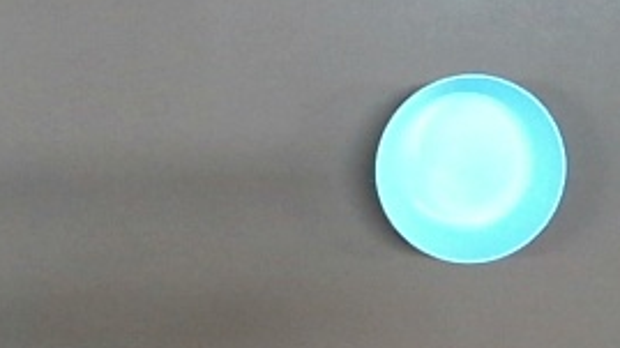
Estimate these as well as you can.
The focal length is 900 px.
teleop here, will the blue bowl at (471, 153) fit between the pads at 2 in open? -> no
